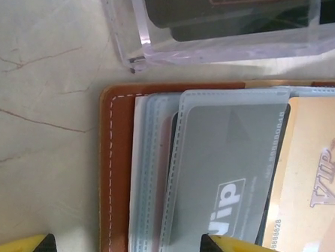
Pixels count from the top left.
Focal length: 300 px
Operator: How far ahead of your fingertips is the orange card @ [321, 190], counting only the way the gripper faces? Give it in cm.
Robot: About 4.4 centimeters.
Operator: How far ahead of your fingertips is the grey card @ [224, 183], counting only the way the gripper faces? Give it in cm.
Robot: About 2.0 centimeters.
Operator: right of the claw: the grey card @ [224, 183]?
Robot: Yes.
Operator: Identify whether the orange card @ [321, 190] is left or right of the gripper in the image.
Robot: Right.
